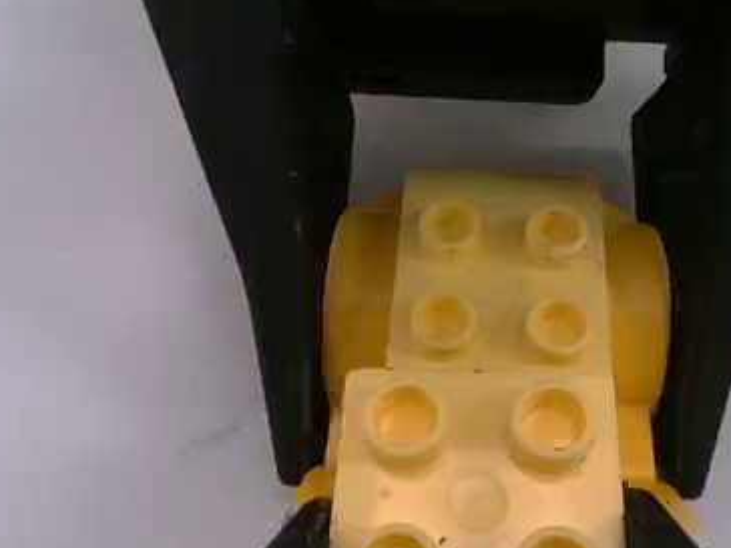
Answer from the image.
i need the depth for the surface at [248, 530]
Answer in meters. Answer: 0.139
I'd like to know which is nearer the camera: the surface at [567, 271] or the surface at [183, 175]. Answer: surface at [567, 271]
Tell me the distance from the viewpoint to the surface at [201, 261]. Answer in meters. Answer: 0.169
